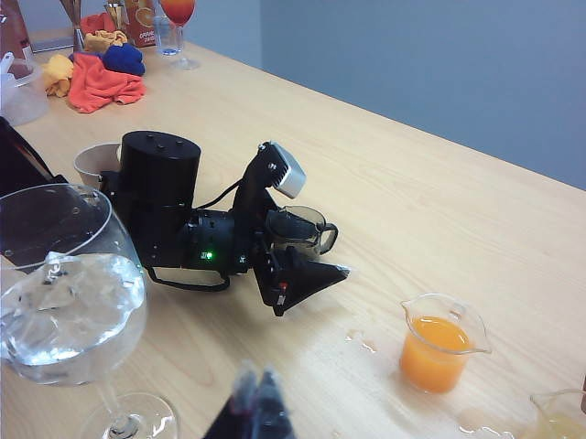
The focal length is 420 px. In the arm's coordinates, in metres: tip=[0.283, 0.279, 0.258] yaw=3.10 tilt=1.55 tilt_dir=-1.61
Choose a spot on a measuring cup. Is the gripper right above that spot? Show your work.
Measuring cup: pixel (446, 329)
Going straight down, the gripper lands: below the image
Gap right in the image ≈ 0.136 m
Gap up in the image ≈ 0.182 m
Image right, in the arm's axes = (cos(yaw), sin(yaw)) = (cos(3.10), sin(3.10)) = (-0.999, 0.042)
Image up, in the arm's axes = (-sin(yaw), cos(yaw)) = (-0.042, -0.999)
Move = gap right · image right + gap up · image up = 0.136 · (-0.999, 0.042) + 0.182 · (-0.042, -0.999) = (-0.144, -0.176) m
Goal = tip + move = (0.283, 0.279) + (-0.144, -0.176) = (0.139, 0.103) m
Length of the move = √((-0.144)² + (-0.176)²) = 0.227 m
Lined up (within 0.02 m)? 0.227 ≥ 0.02, so no
